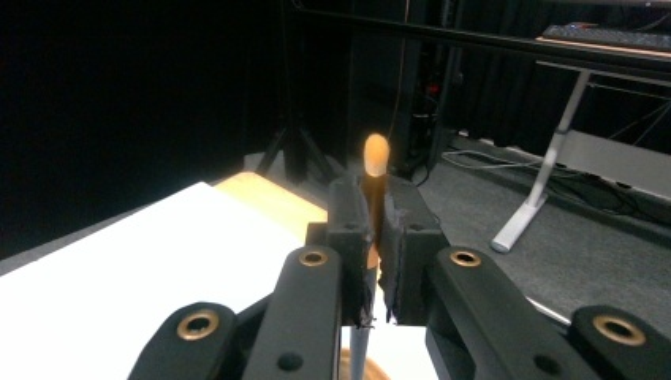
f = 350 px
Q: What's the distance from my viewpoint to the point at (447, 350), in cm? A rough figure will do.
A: 7 centimeters
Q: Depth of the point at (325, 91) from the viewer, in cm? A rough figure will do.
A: 143 centimeters
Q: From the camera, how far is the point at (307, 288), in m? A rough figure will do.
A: 0.06 meters
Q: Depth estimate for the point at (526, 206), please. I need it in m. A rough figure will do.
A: 1.49 meters
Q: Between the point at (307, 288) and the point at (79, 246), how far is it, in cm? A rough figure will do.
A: 55 centimeters
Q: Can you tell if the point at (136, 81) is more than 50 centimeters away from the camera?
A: yes
